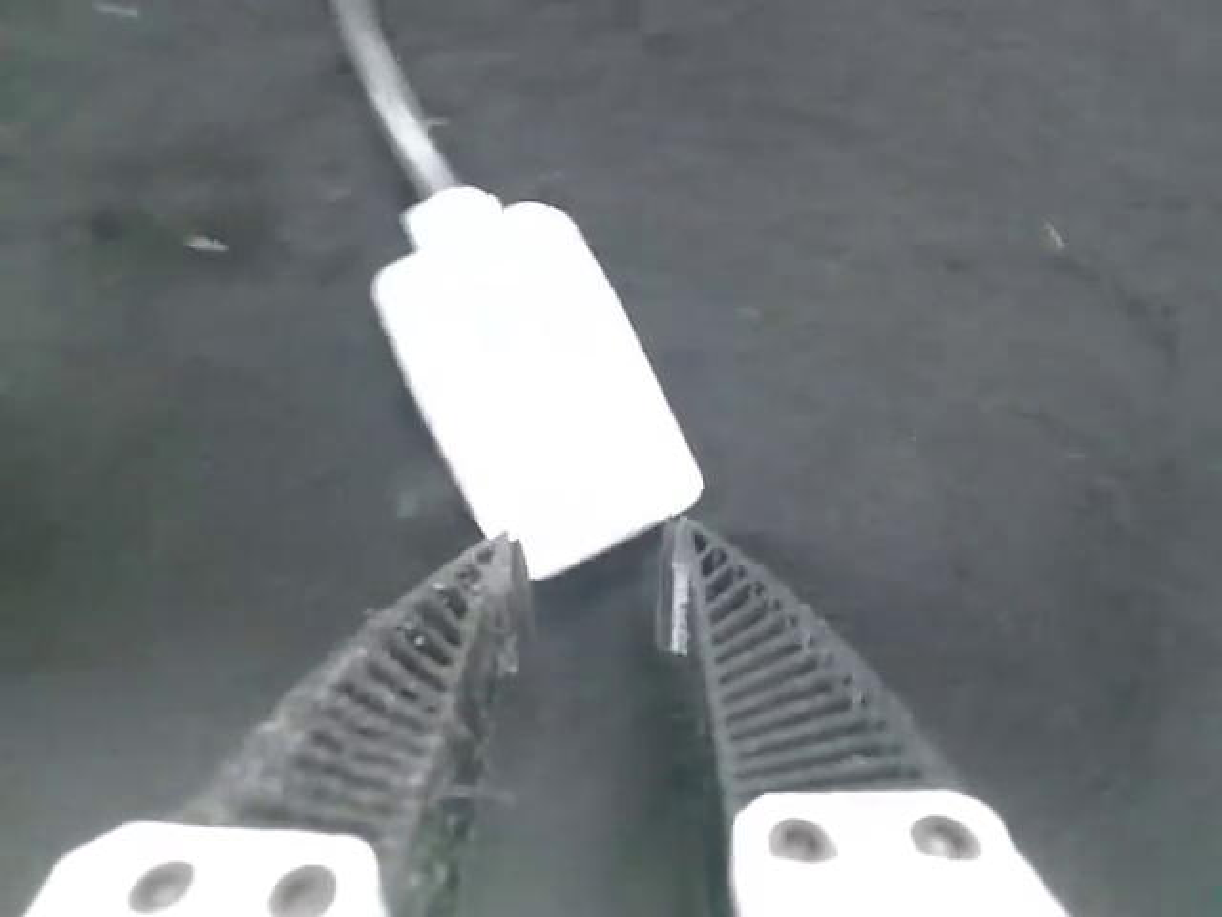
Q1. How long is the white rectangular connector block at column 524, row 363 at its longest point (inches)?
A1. 2.4

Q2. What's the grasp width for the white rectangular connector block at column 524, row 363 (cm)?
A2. 3.6

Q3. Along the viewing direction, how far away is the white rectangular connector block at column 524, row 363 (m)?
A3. 0.137

